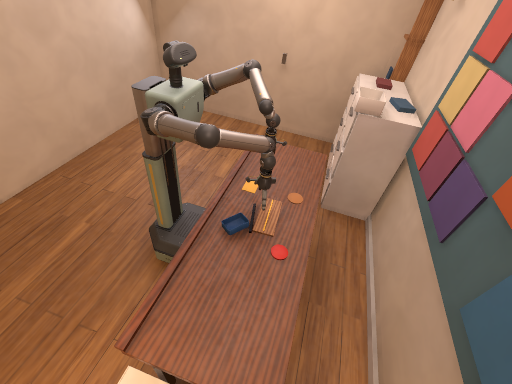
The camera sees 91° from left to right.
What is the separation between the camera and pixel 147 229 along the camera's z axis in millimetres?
2278

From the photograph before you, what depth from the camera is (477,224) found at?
3.472ft

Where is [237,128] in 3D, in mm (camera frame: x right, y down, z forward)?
(-278, -956, 3813)

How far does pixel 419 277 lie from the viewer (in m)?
1.43

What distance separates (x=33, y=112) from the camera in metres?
2.35

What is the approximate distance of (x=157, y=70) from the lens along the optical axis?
3850mm

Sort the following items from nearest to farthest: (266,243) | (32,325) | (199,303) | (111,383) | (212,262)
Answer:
(199,303) → (212,262) → (266,243) → (111,383) → (32,325)

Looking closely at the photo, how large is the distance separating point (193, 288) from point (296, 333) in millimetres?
1018

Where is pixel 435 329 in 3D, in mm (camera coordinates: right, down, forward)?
(836, 641, 1181)

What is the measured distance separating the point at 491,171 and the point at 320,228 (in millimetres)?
1552

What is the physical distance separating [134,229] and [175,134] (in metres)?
1.52

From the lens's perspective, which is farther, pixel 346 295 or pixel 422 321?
pixel 346 295

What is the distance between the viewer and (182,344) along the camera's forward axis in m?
0.96

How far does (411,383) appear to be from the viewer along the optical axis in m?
1.24

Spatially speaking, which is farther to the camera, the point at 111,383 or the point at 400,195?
the point at 400,195

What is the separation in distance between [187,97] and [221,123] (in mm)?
2659

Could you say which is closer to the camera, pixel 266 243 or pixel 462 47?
pixel 266 243

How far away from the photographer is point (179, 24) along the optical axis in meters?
3.41

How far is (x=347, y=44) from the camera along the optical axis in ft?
9.76

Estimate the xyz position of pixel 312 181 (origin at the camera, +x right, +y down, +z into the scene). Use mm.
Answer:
(398, -74, 1785)

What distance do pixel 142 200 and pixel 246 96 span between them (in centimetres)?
217.2

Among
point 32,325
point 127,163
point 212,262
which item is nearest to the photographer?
point 212,262

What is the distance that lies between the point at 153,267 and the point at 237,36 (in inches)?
116.59
